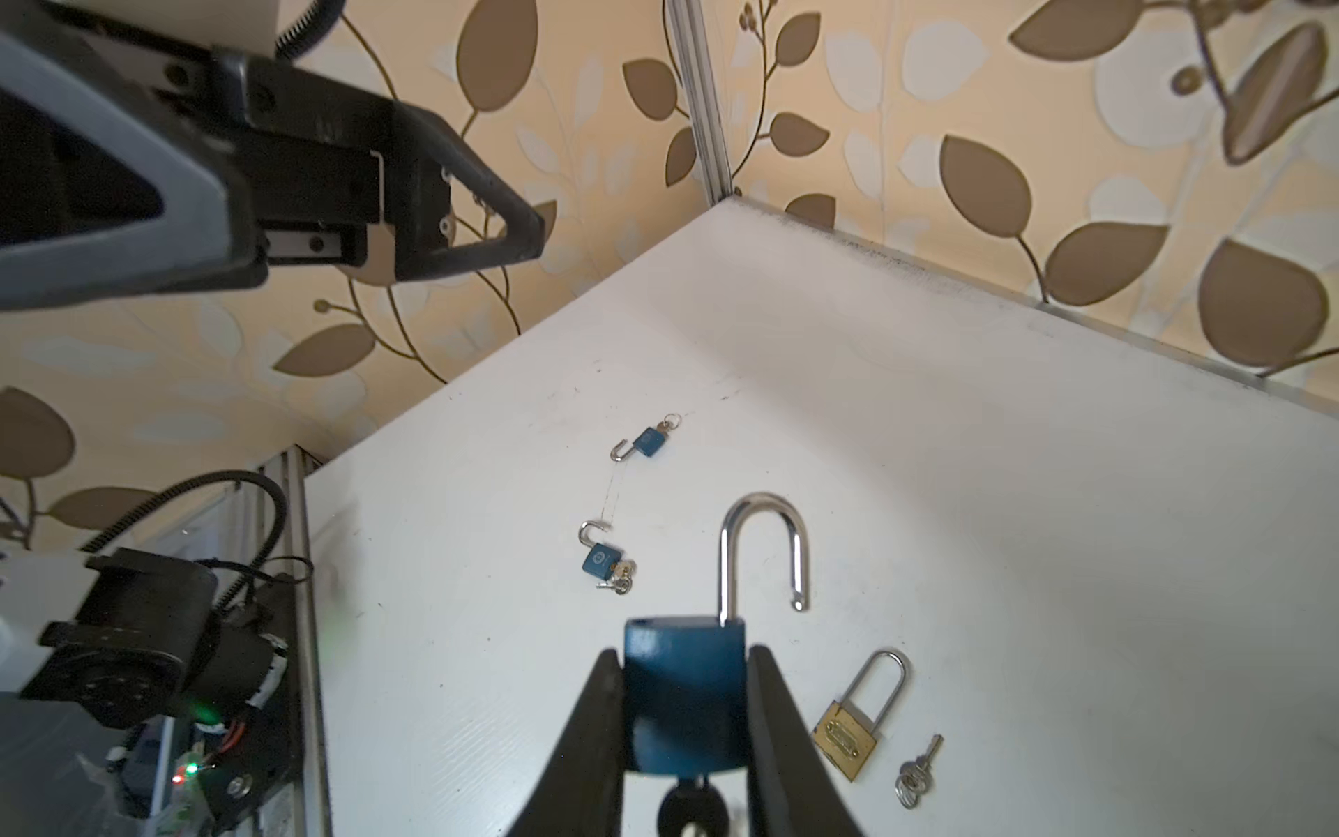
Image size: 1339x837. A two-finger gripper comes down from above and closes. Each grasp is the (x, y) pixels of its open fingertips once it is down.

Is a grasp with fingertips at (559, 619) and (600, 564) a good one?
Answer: No

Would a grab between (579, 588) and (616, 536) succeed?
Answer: Yes

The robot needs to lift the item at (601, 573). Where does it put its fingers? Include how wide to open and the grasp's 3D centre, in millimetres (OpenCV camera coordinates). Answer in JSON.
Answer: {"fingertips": [[582, 555], [626, 572]], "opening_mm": 47, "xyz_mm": [-70, 126, 400]}

